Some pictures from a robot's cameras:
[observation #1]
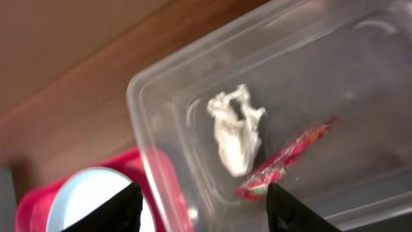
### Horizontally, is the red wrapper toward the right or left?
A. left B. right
B. right

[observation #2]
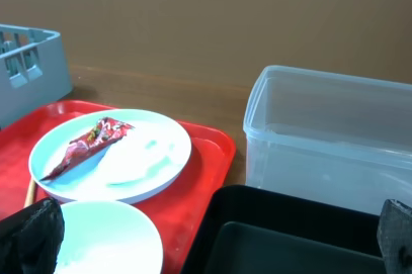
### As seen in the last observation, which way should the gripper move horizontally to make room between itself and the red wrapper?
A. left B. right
B. right

